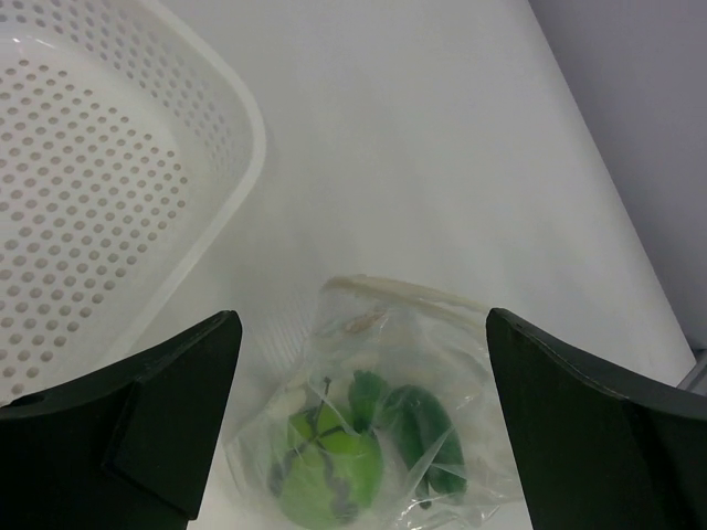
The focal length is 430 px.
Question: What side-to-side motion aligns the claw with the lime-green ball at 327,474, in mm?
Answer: 22 millimetres to the left

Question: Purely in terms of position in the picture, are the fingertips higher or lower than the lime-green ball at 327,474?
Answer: higher

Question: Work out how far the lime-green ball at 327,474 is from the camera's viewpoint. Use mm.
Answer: 288 millimetres

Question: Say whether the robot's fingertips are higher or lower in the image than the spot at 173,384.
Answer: higher

